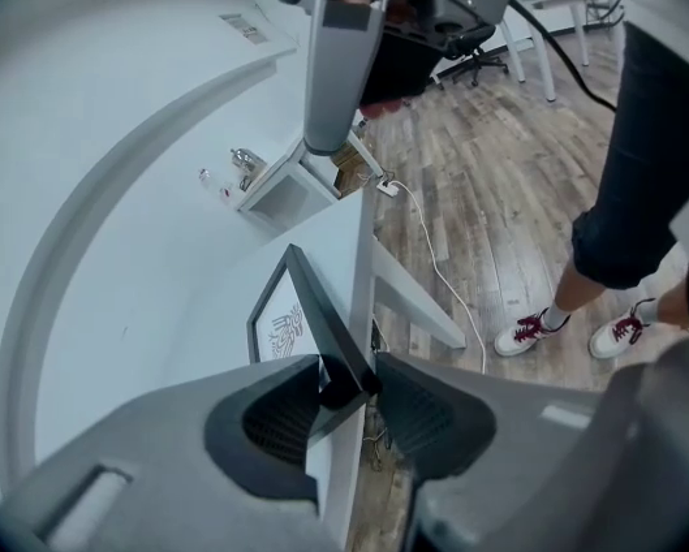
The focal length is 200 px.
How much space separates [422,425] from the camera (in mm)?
67

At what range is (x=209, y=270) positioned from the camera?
0.897 meters

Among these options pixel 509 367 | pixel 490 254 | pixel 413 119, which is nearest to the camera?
pixel 509 367

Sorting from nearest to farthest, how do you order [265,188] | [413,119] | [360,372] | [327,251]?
1. [360,372]
2. [327,251]
3. [265,188]
4. [413,119]

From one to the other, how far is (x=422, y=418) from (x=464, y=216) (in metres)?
1.048

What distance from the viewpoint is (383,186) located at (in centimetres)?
136.9

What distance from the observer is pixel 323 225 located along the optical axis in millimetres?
231

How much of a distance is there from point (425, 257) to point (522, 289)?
1.526ft

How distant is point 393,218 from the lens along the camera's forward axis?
119.8 cm

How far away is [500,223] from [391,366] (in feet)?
3.209

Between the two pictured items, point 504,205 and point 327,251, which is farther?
point 504,205

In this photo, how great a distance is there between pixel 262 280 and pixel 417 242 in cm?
91.1

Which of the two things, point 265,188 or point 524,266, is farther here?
point 265,188

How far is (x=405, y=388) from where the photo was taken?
0.077 meters

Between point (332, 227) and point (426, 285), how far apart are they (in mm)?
768

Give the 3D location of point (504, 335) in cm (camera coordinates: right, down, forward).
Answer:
(54.5, 21.2, 55.1)

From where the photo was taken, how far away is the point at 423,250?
954mm

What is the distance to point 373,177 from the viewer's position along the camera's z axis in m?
1.569

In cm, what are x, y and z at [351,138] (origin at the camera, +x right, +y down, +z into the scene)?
(4.4, -99.3, 122.9)

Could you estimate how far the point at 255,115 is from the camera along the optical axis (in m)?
1.212

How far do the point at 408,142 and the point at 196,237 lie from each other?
1.807 metres

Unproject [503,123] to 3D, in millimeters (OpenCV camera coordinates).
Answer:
(1084, -1028, 879)

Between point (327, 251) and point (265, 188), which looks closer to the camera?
point (327, 251)
